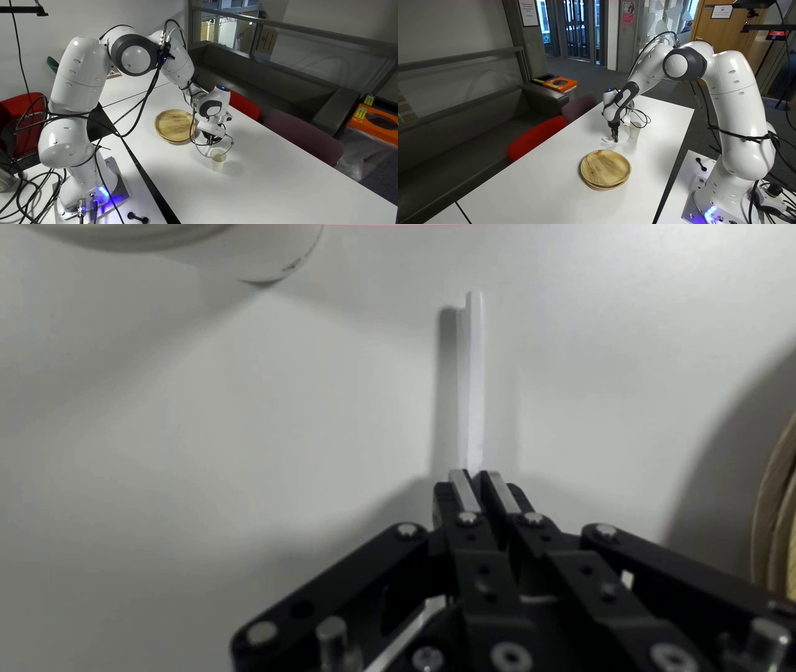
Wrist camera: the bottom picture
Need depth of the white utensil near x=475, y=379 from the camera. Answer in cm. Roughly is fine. The picture puts the white utensil near x=475, y=379 at a depth of 19 cm.
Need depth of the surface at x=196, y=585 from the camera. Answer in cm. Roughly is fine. The picture puts the surface at x=196, y=585 at a depth of 20 cm.
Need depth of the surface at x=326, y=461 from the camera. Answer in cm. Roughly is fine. The picture puts the surface at x=326, y=461 at a depth of 19 cm.
